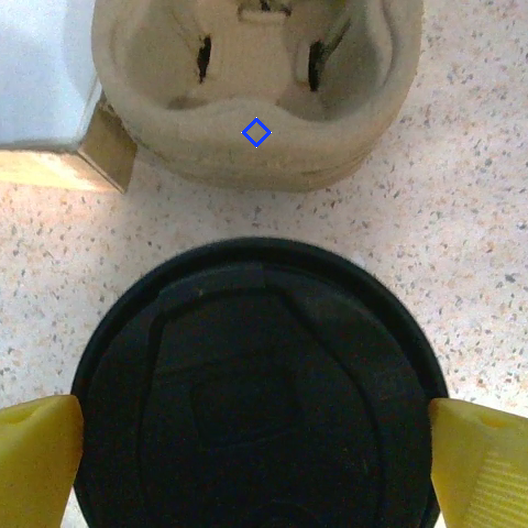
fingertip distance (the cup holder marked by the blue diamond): 3.3 inches
